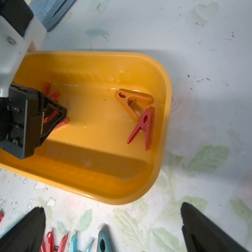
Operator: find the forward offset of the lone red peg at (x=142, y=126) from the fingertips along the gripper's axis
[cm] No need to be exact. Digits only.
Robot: 13
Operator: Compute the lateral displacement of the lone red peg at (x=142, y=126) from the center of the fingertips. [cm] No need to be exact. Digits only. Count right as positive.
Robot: 5
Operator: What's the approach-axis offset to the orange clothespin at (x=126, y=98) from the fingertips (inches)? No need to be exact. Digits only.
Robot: 6
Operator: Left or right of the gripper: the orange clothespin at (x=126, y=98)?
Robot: right
